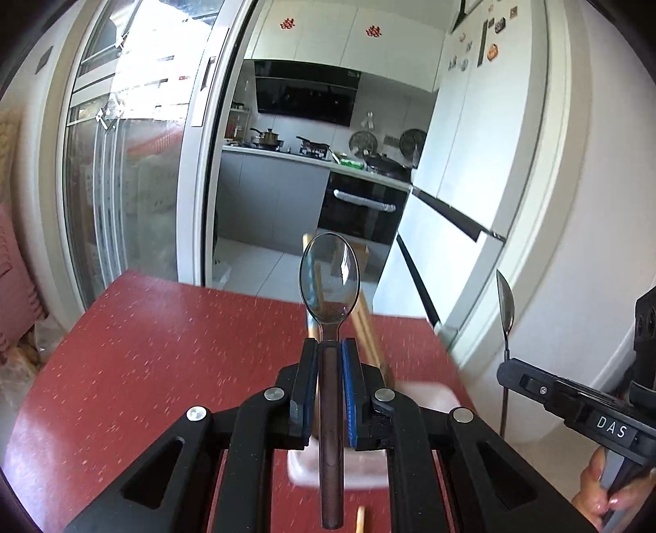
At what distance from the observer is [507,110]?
40.7 cm

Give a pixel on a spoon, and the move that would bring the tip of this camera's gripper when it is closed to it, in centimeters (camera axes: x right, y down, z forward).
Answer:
(329,283), offset (-0.1, -3.3, 0.0)

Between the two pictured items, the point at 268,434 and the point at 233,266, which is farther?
the point at 233,266

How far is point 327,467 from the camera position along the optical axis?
7.1cm

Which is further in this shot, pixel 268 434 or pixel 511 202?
pixel 511 202

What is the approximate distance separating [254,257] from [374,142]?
55.89 inches

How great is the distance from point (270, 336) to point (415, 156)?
7.087ft

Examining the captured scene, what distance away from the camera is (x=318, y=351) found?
0.372ft

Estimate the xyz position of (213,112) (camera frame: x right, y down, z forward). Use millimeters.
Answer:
(-216, -308, 352)

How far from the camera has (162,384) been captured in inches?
10.88

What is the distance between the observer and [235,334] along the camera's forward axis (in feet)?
1.342

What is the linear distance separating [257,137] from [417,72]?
1.396m

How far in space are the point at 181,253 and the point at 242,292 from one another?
3.233ft

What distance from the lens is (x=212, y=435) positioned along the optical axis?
0.202ft

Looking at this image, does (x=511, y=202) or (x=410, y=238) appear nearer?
(x=511, y=202)

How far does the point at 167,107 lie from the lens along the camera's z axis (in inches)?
13.65

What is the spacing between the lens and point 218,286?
2.438 feet

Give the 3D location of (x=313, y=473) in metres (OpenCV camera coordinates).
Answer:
(-0.017, 0.194, 0.199)
